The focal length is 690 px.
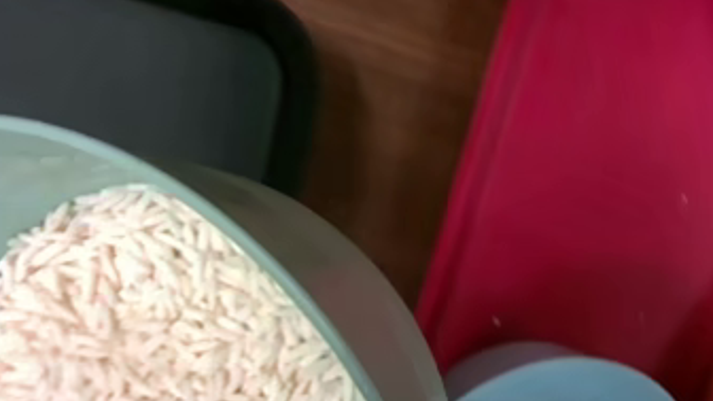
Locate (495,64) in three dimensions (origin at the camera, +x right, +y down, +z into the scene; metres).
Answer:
(0.050, -0.048, 0.247)

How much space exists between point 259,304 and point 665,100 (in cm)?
20.6

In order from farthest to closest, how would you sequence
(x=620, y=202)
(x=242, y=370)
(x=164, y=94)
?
(x=620, y=202) → (x=164, y=94) → (x=242, y=370)

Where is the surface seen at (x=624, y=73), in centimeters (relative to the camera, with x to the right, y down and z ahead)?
(10.0, -4.8, 25.2)

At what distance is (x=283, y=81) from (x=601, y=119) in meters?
0.12

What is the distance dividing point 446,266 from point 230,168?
3.34 inches

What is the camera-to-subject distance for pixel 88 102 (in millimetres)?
235

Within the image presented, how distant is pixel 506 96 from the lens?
0.816 feet

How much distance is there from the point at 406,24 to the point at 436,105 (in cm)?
2.9

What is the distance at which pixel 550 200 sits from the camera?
0.844 ft

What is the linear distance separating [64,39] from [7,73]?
0.02m

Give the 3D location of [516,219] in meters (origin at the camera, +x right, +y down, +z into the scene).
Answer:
(0.061, 0.007, 0.258)

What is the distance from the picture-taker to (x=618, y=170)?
25.8 cm

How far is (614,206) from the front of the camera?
0.26 meters

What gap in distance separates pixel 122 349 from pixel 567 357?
0.589ft

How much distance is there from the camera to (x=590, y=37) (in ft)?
0.82

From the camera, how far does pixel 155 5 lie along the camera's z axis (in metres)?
0.23

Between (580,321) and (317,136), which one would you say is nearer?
(317,136)

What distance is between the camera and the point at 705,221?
0.874 feet

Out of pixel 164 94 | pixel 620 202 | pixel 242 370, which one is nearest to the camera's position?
pixel 242 370

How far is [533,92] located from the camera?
0.820ft

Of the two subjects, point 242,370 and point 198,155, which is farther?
point 198,155

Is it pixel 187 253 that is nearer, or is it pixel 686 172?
pixel 187 253
